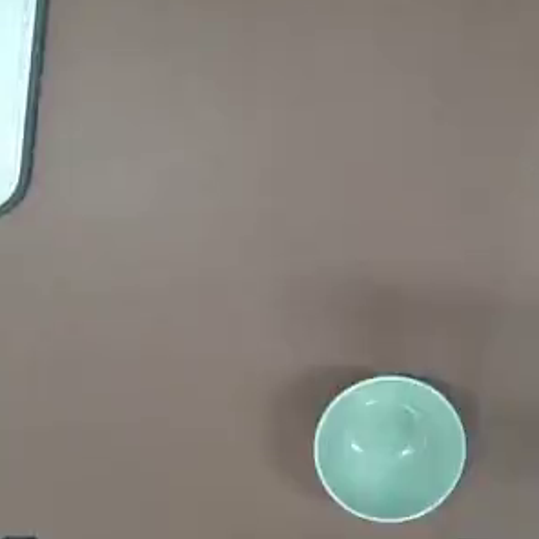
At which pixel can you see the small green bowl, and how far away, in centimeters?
(390, 448), 59.8 cm
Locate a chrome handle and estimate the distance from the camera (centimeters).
I can't spot any chrome handle.
